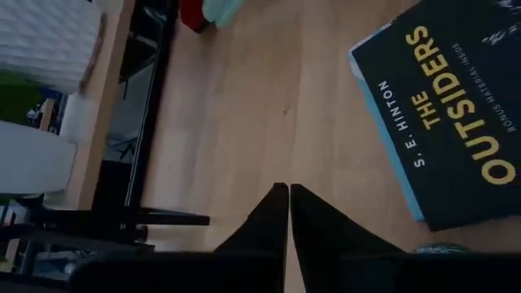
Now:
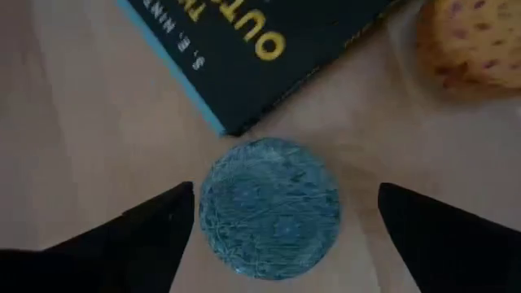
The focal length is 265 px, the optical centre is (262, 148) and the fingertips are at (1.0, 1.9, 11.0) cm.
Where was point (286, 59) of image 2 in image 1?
[512, 190]
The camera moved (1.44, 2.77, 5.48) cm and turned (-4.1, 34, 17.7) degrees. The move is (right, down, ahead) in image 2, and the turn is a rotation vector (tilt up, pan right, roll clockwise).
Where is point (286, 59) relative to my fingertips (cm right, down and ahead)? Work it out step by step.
Match in image 1: (512, 190)
Lens distortion: small
Corrected for the turn = (512, 190) rotated by (4.1, -34, -17.7) degrees = (305, 125)
Parallax in y = 125 - 59 = 66 px
Pixels from centre = 125 - 148 = -23 px
Depth = (focal length · move down - pixels from centre · move ahead) / parallax = (265 · 2.77 - (-23) · 5.48) / 66 = (734.05 - (-126.04)) / 66 = 860.09 / 66 = 13.0 cm
Right of the camera = (x - centre x) · depth / focal length = (286 - 262) · 13.0 / 265 = 1.2 cm
Down from the camera = (y - centre y) · depth / focal length = (59 - 148) · 13.0 / 265 = -4.4 cm
From the fingertips = (right, down, depth) - fingertips = (1.2, -4.4, 13.0) - (1.0, 1.9, 11.0) = (0.2, -6.3, 2.0) cm
Is that point where the fingertips would close? no
